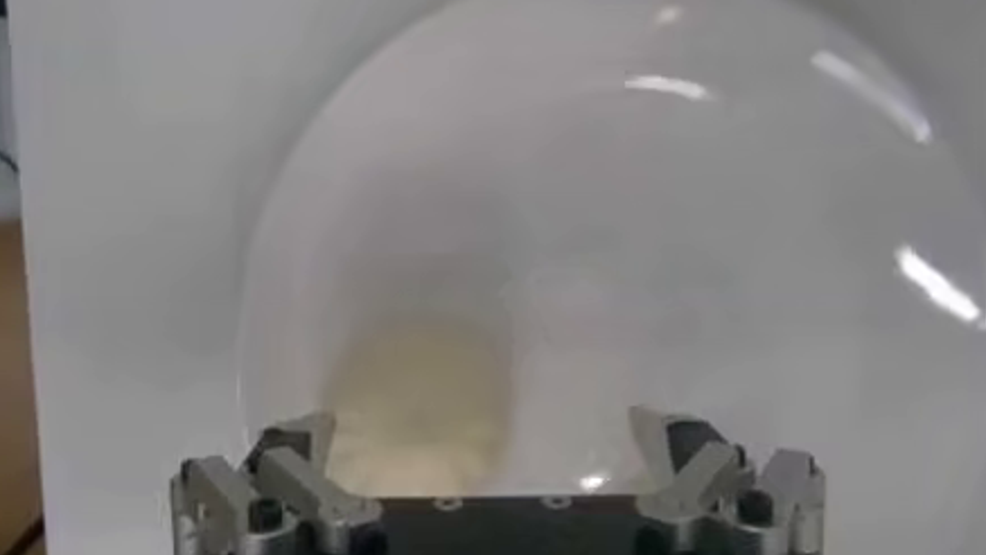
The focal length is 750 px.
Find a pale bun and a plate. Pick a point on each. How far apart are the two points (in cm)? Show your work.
Pale bun: at (427, 377), depth ≈ 31.8 cm
Plate: at (808, 233), depth ≈ 31.5 cm
Difference in the image plane ≈ 17.3 cm
Depth difference = 31.8 - 31.5 = 0.3 cm
Straight-line distance = √(difference in the image plane² + depth difference²) = √(17.3² + 0.3²) = 17.3 cm
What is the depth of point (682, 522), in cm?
14.9
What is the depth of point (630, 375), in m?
0.32
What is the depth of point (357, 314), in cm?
31.2
